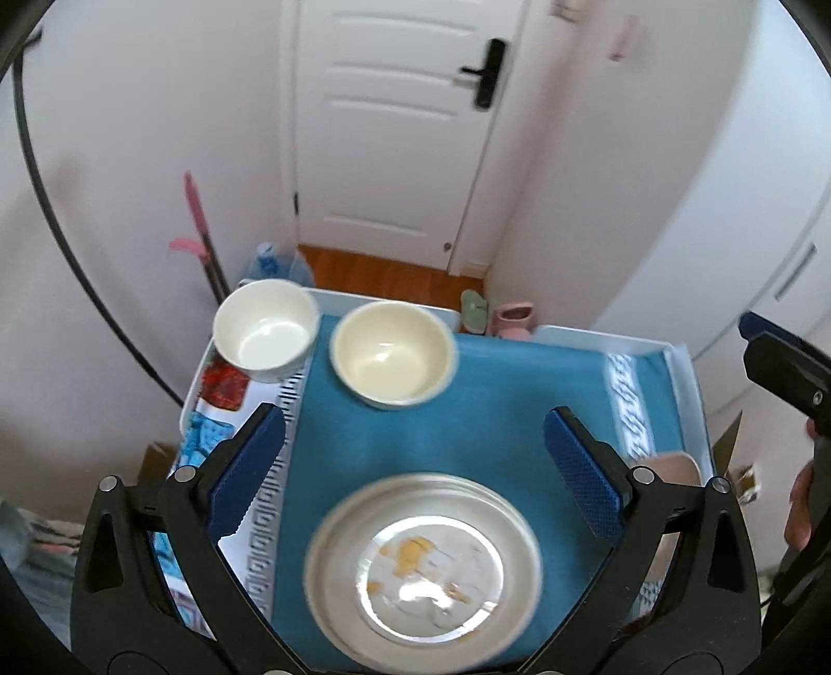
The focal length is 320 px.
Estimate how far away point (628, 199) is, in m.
0.474
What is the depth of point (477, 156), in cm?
103.9
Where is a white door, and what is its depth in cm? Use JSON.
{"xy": [395, 130], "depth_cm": 99.7}
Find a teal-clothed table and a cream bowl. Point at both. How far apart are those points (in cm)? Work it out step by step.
Teal-clothed table: at (499, 395), depth ≈ 37.1 cm
Cream bowl: at (393, 354), depth ≈ 34.5 cm
Difference in the image plane ≈ 13.6 cm
Depth difference = 37.1 − 34.5 = 2.6 cm
Straight-line distance = √(difference in the image plane² + depth difference²) = √(13.6² + 2.6²) = 13.8 cm
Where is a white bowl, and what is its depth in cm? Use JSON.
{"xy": [266, 331], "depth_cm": 32.3}
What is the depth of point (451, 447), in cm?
32.5
